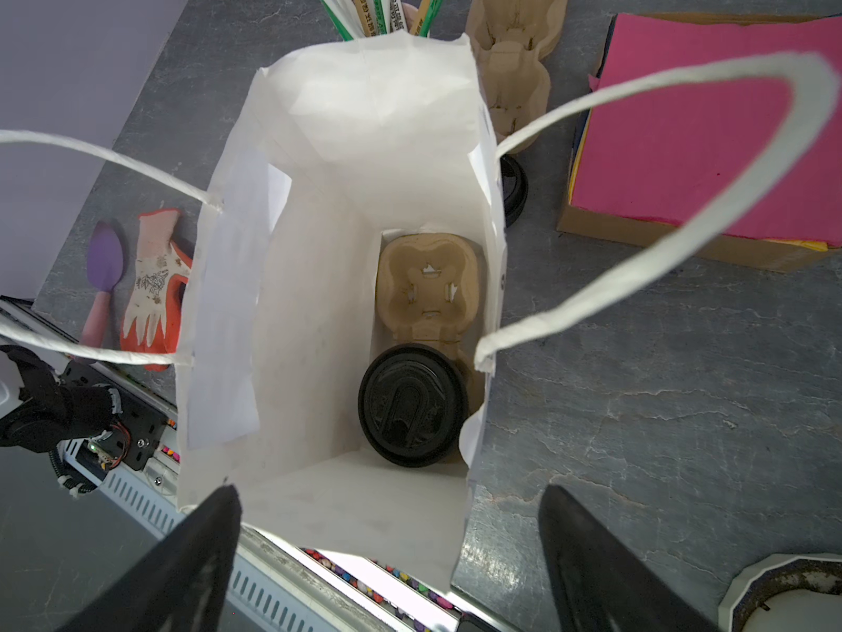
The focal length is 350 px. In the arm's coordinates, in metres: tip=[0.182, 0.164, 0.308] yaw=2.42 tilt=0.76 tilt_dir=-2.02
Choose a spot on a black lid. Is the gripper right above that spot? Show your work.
Black lid: at (412, 393)
Going straight down, the gripper lands at: (446, 447)
Offset right in the picture ≈ -0.025 m
Offset up in the picture ≈ 0.036 m
Picture right, in the arm's axes = (cos(yaw), sin(yaw)) = (cos(2.42), sin(2.42)) = (-0.751, 0.661)
Picture up, in the arm's axes = (-sin(yaw), cos(yaw)) = (-0.661, -0.751)
Move = offset right × picture right + offset up × picture up = -0.025 × (-0.751, 0.661) + 0.036 × (-0.661, -0.751) = (-0.005, -0.044) m
Goal = tip + move = (0.182, 0.164) + (-0.005, -0.044) = (0.177, 0.120) m
Length of the move = √((-0.005)² + (-0.044)²) = 0.044 m
Lined up (within 0.02 m)? 0.044 ≥ 0.02, so no
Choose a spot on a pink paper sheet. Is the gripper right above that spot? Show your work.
Pink paper sheet: at (672, 141)
Going straight down, the gripper lands at: (446, 447)
Offset right in the picture ≈ 0.215 m
Offset up in the picture ≈ 0.256 m
Picture right, in the arm's axes = (cos(yaw), sin(yaw)) = (cos(2.42), sin(2.42)) = (-0.751, 0.661)
Picture up, in the arm's axes = (-sin(yaw), cos(yaw)) = (-0.661, -0.751)
Move = offset right × picture right + offset up × picture up = 0.215 × (-0.751, 0.661) + 0.256 × (-0.661, -0.751) = (-0.331, -0.050) m
Goal = tip + move = (0.182, 0.164) + (-0.331, -0.050) = (-0.149, 0.114) m
Length of the move = √((-0.331)² + (-0.050)²) = 0.335 m
Lined up (within 0.02 m)? 0.335 ≥ 0.02, so no
